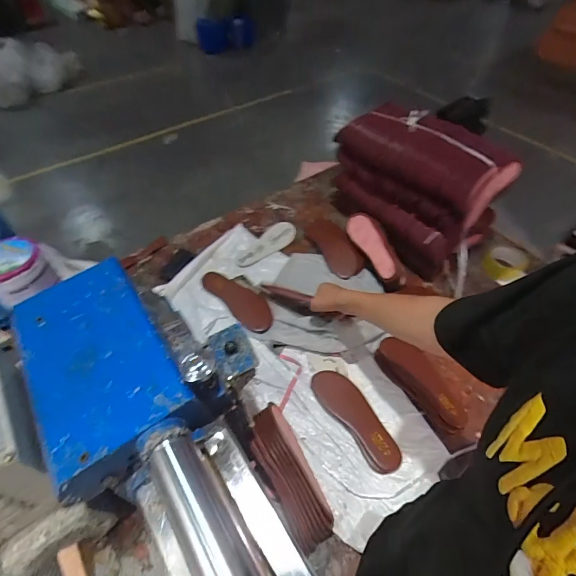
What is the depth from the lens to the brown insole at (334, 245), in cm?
104.0
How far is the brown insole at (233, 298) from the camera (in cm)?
91.4
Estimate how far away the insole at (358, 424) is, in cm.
72.9
